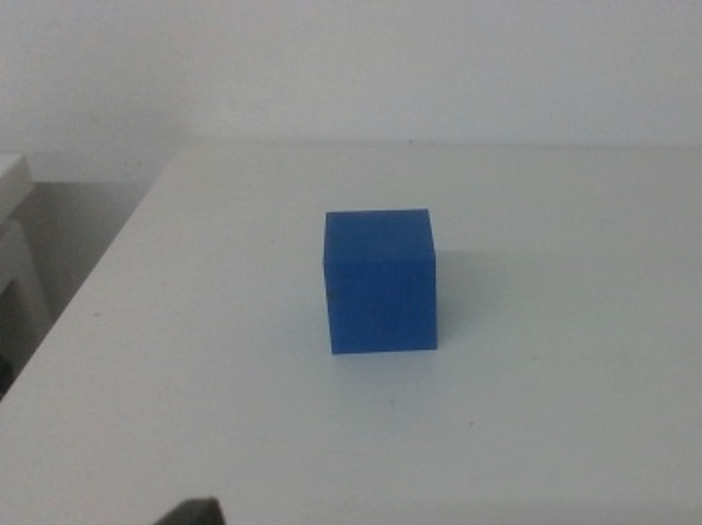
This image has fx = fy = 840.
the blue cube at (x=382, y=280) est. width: 4.9 cm
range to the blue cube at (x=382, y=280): 37.9 cm
